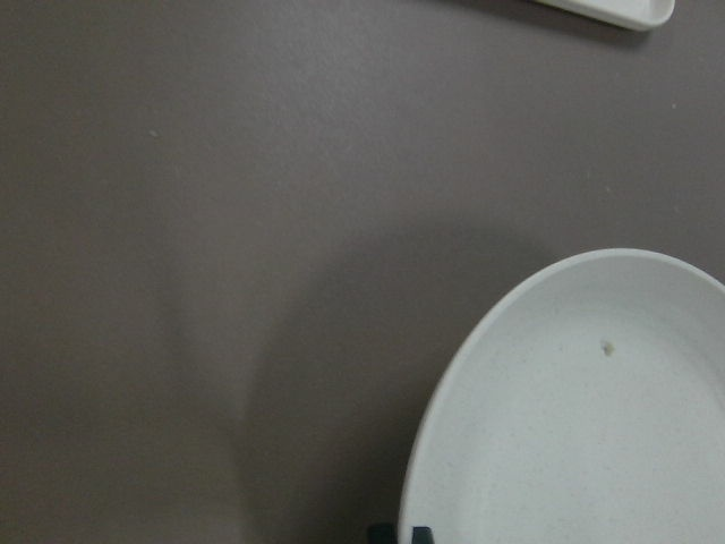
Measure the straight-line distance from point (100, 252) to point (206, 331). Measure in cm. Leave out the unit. 4.7
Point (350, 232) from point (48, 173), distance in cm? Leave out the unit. 11.7
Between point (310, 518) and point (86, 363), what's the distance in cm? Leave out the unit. 10.0
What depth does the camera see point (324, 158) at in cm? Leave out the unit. 23.4
